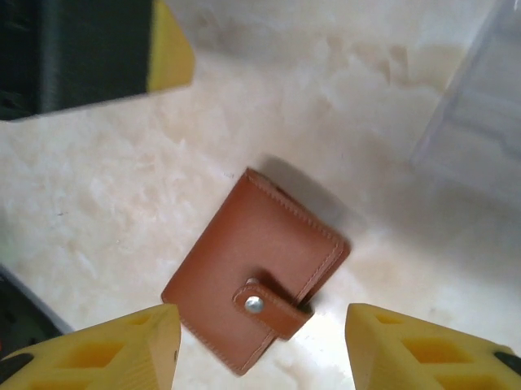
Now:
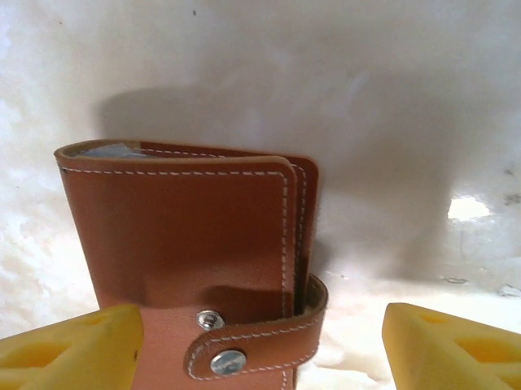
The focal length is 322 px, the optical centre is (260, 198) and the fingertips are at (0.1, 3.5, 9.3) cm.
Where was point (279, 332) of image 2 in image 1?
[284, 310]
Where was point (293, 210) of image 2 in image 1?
[331, 260]
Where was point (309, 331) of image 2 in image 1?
[295, 322]
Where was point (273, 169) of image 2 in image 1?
[335, 238]
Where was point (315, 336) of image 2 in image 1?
[295, 328]
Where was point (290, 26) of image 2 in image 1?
[376, 188]
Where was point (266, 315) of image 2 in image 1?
[283, 300]
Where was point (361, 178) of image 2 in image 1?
[365, 270]
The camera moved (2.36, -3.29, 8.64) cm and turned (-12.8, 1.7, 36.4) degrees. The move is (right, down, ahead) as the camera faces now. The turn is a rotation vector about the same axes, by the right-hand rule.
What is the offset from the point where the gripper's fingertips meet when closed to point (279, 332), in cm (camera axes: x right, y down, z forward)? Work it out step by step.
In image 1: (284, 310)
Lens distortion: small
Without the rotation = (284, 310) rotated by (12.8, -1.7, -36.4) degrees = (312, 207)
Shift in y = 207 − 332 = -125 px
Pixels from centre = 207 − 198 = 9 px
Depth = (focal length × move down − pixels from centre × move ahead) / shift = (322 × (-3.29) − 9 × 8.64) / (-125) = (-1059.38 − 77.76) / (-125) = -1137.14 / (-125) = 9.1 cm
Right of the camera = (x − centre x) × depth / focal length = (279 − 260) × 9.1 / 322 = 0.5 cm
Down from the camera = (y − centre y) × depth / focal length = (332 − 198) × 9.1 / 322 = 3.8 cm
From the fingertips = (right, down, depth) − fingertips = (0.5, 3.8, 9.1) − (0.1, 3.5, 9.3) = (0.4, 0.3, -0.2) cm
Is that point where the fingertips would close? yes
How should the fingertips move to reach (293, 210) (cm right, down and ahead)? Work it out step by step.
In image 1: (331, 260)
Lens distortion: small
Without the rotation = (331, 260) rotated by (12.8, -1.7, -36.4) degrees = (322, 141)
Shift in y = 141 − 210 = -69 px
Pixels from centre = 141 − 198 = -57 px
Depth = (focal length × move down − pixels from centre × move ahead) / shift = (322 × (-3.29) − (-57) × 8.64) / (-69) = (-1059.38 − (-492.48)) / (-69) = -566.9 / (-69) = 8.2 cm
Right of the camera = (x − centre x) × depth / focal length = (293 − 260) × 8.2 / 322 = 0.8 cm
Down from the camera = (y − centre y) × depth / focal length = (210 − 198) × 8.2 / 322 = 0.3 cm
From the fingertips = (right, down, depth) − fingertips = (0.8, 0.3, 8.2) − (0.1, 3.5, 9.3) = (0.7, -3.2, -1.1) cm
Is that point where the fingertips would close? no
